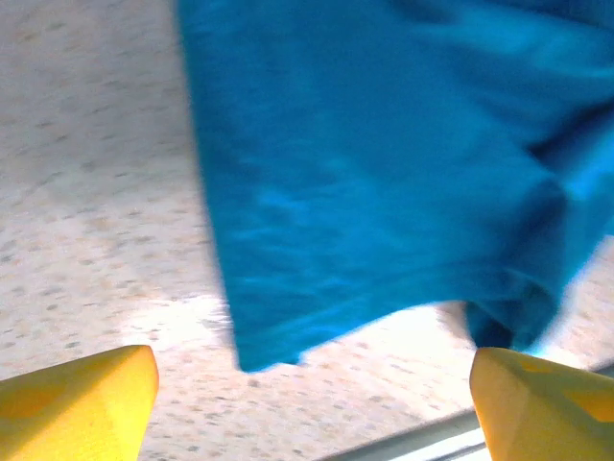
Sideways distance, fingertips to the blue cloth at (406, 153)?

right by 4 cm

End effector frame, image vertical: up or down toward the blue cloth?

up

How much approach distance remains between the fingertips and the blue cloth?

11 cm

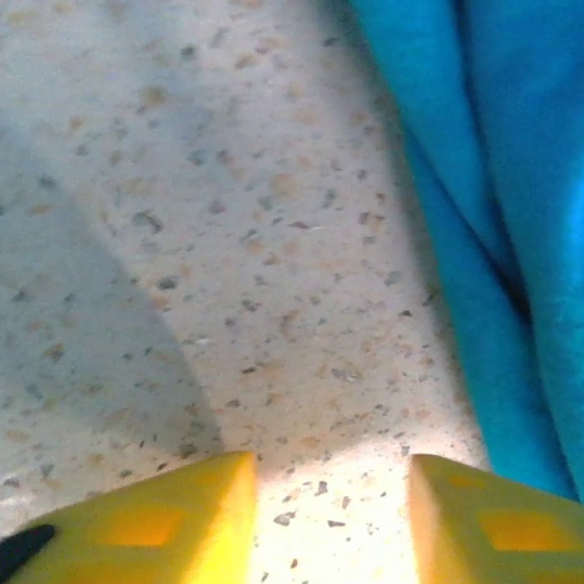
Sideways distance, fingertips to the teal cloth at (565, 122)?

right by 4 cm

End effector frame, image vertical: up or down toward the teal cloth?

up

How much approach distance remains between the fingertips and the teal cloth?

3 cm

